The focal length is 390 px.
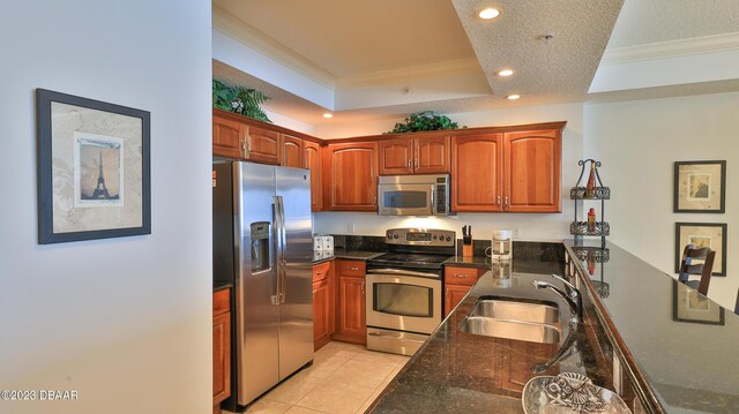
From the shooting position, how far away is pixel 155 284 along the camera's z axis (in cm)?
184

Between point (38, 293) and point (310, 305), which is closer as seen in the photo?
point (38, 293)

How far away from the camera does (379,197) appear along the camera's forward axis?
4184mm

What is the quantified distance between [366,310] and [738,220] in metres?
3.33

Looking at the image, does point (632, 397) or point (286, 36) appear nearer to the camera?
point (632, 397)

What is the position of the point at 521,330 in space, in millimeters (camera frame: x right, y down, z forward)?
(776, 631, 1994)

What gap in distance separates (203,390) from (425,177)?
2.70m

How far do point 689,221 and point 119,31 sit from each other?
14.2ft

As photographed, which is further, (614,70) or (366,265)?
(366,265)

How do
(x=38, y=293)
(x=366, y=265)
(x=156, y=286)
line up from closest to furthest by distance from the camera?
(x=38, y=293)
(x=156, y=286)
(x=366, y=265)

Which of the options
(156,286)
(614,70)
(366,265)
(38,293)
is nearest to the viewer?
(38,293)

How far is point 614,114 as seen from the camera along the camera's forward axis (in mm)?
3631

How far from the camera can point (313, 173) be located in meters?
4.36

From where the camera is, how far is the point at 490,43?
2258mm

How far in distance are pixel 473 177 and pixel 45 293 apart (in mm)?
3344

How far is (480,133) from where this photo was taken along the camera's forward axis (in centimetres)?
380

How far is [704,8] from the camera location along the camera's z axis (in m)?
2.45

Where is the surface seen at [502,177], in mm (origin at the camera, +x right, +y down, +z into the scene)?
(1282, -289, 3750)

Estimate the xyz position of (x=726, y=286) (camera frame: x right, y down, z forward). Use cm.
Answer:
(305, 68, 333)

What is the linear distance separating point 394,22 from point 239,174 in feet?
4.99

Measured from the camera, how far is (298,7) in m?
2.53

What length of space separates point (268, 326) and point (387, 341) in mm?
1334

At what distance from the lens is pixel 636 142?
3562 millimetres
